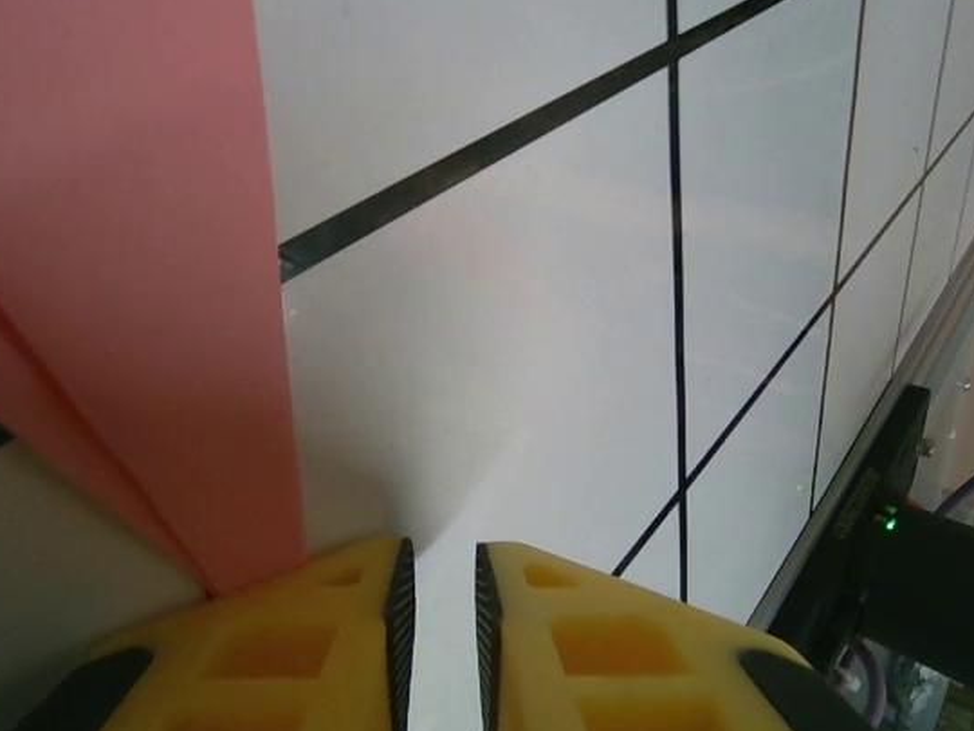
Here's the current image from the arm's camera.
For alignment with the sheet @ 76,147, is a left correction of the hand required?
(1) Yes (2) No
1
